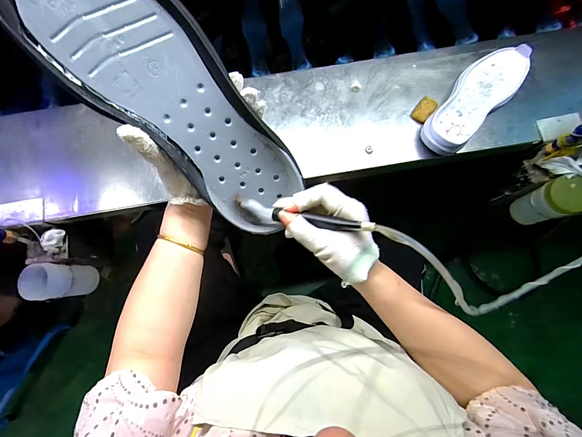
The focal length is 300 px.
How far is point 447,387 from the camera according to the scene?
12.49 inches

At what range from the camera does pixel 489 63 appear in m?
0.586

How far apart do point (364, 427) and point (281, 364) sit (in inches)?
3.46

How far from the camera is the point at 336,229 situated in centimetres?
31.2

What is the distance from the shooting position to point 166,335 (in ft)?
1.110

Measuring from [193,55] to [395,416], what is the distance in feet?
1.217

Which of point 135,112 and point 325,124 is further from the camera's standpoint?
point 325,124

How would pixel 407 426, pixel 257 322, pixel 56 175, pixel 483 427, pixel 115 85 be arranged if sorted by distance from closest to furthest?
pixel 407 426
pixel 483 427
pixel 115 85
pixel 257 322
pixel 56 175

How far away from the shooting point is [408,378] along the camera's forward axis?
0.865 feet

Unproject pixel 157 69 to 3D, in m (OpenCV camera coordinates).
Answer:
(-0.134, -0.149, 0.296)

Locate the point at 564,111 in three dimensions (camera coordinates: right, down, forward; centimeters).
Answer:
(52.6, -20.6, 57.1)

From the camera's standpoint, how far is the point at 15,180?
1.929 feet

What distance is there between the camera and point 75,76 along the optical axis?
277 millimetres

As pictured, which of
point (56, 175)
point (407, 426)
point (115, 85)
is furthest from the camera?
point (56, 175)

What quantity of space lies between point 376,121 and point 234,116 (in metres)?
0.363

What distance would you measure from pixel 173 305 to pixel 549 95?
0.797 m

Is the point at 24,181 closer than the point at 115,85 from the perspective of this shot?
No

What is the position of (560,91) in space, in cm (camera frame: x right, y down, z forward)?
(55.8, -26.3, 61.3)

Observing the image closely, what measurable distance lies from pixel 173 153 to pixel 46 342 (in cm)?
124.2

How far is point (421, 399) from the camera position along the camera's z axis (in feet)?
0.803

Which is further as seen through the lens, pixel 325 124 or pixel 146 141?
pixel 325 124

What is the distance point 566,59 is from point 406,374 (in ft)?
2.564

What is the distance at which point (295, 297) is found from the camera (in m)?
0.501
